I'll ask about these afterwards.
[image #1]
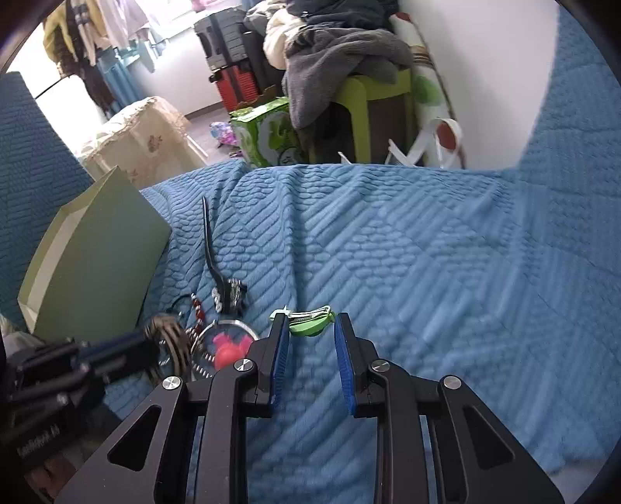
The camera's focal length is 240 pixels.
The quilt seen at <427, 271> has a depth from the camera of 0.18 metres.
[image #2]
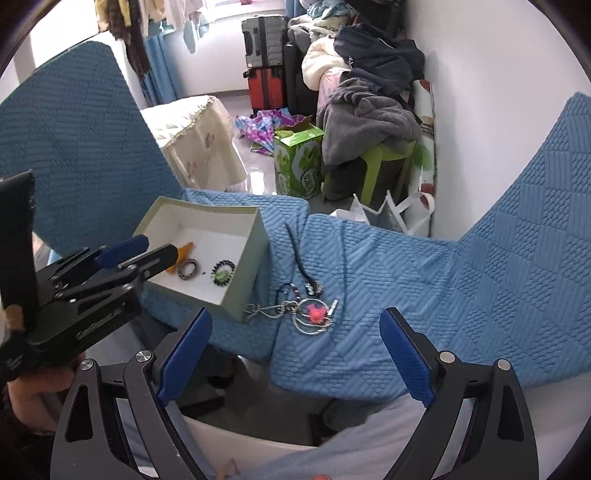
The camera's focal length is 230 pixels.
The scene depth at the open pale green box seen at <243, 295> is 0.37 metres.
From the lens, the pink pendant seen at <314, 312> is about 0.38 metres away.
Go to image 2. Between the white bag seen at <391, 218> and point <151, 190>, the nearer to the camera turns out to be point <151, 190>.
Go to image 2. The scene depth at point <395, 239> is 0.47 metres.
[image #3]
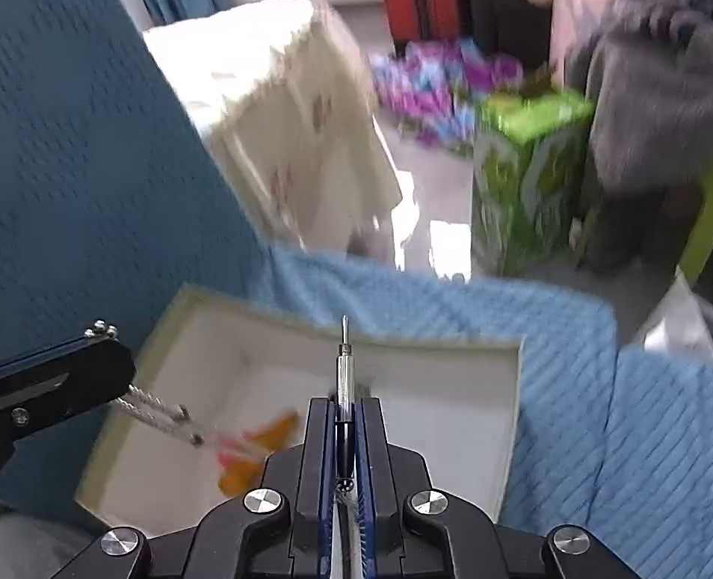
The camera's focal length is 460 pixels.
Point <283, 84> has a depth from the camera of 0.54 metres.
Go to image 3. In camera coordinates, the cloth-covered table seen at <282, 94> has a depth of 0.54 metres.
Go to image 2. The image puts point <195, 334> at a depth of 0.09 metres.
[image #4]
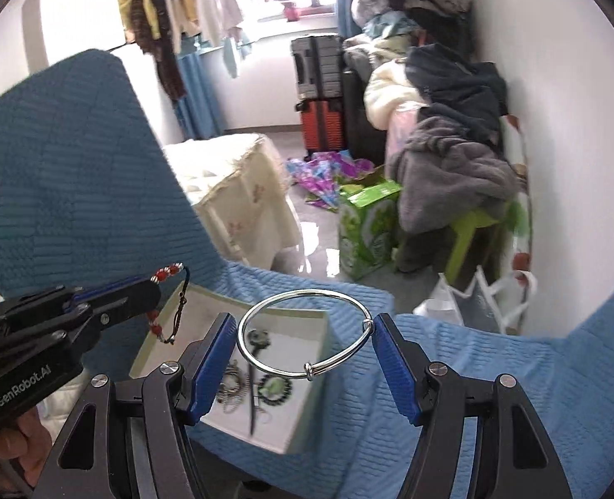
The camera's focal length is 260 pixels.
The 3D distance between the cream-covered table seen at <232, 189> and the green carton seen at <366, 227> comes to 0.41 metres.
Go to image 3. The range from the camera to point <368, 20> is 1.85 metres.
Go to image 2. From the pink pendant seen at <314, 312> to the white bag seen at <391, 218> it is 0.47 metres.
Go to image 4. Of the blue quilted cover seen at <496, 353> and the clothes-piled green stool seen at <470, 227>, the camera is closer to the blue quilted cover.
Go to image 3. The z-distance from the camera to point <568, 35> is 0.77 metres.
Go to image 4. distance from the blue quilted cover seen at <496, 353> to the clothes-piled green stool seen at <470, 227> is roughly 0.33 metres
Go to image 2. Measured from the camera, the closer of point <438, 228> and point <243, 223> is point <243, 223>.
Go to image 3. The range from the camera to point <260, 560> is 0.07 metres.
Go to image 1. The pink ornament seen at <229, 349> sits 0.15 metres from the camera.
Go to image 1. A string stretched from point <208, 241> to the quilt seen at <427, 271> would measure 0.21 metres.
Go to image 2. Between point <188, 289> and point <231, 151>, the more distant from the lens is point <231, 151>.
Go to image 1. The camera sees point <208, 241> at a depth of 0.23 metres.
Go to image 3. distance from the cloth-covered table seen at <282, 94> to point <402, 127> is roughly 0.76 metres
